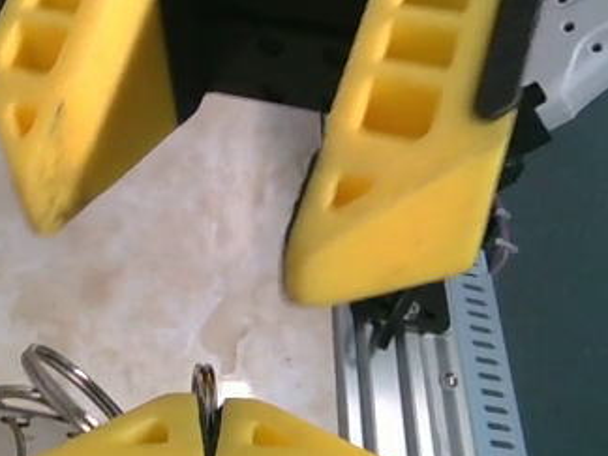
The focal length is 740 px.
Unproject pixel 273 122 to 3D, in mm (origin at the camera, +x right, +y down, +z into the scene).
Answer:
(-23, -77, 538)

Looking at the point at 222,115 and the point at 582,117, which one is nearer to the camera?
the point at 222,115

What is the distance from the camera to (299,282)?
0.109m

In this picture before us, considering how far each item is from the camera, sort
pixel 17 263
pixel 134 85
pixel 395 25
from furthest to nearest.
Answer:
pixel 17 263 → pixel 134 85 → pixel 395 25

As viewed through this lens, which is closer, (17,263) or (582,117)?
(17,263)

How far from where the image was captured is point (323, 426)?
1.444ft

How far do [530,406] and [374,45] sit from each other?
0.455 metres

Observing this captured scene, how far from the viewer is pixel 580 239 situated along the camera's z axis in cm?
63.6

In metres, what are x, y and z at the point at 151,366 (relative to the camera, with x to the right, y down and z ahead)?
(-0.084, 0.076, 0.406)

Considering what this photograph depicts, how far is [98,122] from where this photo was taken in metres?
0.133

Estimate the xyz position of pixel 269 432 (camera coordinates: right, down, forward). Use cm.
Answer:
(-0.4, 2.3, 8.4)

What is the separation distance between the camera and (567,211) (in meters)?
0.647

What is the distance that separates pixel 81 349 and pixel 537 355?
0.324 m

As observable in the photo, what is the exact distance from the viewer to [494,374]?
52.0cm

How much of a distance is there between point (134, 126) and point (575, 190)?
0.580 metres

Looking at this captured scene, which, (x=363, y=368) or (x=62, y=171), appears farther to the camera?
(x=363, y=368)

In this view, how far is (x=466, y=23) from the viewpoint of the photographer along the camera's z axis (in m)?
0.115

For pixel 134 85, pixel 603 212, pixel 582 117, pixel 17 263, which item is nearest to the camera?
pixel 134 85

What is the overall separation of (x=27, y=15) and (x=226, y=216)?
1.163 feet

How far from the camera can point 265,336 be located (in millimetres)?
450

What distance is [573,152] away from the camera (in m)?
0.692

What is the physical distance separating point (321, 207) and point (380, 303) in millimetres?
384

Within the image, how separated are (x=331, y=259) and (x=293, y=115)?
452 mm
